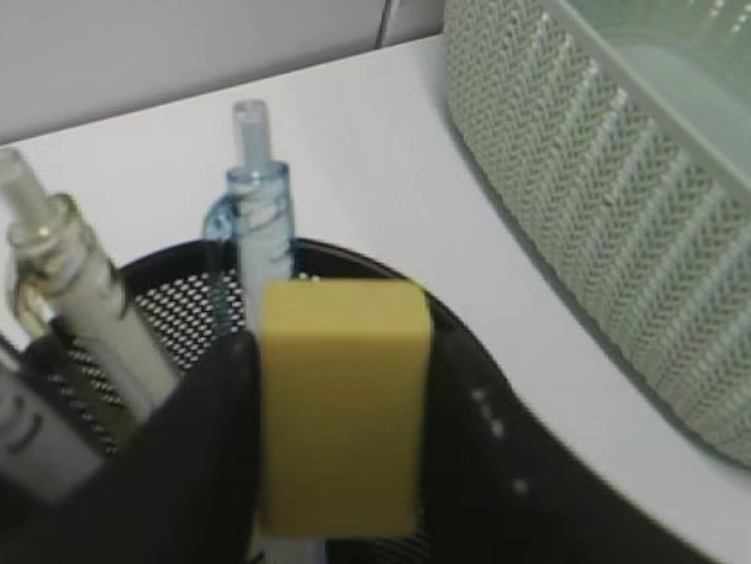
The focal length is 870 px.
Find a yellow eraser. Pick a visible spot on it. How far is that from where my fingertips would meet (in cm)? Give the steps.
Where the fingertips would meet: at (336, 392), depth ~ 12.0 cm
Yellow eraser: at (345, 343), depth ~ 10.4 cm
Ahead = object depth - fingertip depth = 10.4 - 12.0 = -1.6 cm
Right of the fingertips ~ 0.1 cm
Down from the fingertips ~ -1.0 cm
Distance = sqrt(ahead**2 + right**2 + down**2) = sqrt((-1.6)**2 + 0.1**2 + (-1.0)**2) = 1.9 cm
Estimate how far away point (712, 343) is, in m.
0.22
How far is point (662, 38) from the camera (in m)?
0.37
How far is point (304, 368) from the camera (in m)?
0.10
